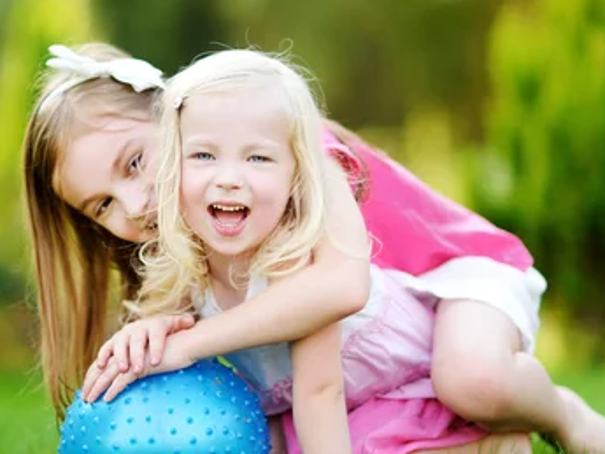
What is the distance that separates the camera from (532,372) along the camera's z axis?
364cm

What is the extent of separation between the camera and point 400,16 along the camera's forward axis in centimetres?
2282

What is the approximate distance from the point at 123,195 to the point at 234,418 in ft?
2.51

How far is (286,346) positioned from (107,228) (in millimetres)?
665

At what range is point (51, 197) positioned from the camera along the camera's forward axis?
4007 mm

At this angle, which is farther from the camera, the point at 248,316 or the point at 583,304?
the point at 583,304

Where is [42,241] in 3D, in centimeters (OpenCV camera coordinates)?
(-79, 4, 403)

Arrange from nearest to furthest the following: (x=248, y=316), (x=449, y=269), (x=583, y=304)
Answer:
(x=248, y=316), (x=449, y=269), (x=583, y=304)

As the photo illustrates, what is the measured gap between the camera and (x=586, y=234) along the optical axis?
29.6ft

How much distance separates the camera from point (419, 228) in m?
4.01

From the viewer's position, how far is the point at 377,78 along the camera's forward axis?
79.9 feet

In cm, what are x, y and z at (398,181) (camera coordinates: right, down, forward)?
(29, -14, 406)

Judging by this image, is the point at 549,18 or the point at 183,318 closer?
the point at 183,318

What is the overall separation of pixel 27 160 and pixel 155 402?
1.01 meters

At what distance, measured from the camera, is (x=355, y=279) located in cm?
329

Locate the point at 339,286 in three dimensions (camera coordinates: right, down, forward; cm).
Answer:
(9, 15, 327)

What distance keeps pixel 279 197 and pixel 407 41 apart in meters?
20.1

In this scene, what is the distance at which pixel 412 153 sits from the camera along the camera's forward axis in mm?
11936

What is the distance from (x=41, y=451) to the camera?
4.67 m

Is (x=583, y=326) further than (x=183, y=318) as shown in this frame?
Yes

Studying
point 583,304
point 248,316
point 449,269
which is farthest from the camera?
point 583,304

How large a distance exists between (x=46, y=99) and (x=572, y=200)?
18.6 ft

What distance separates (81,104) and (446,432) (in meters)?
1.40
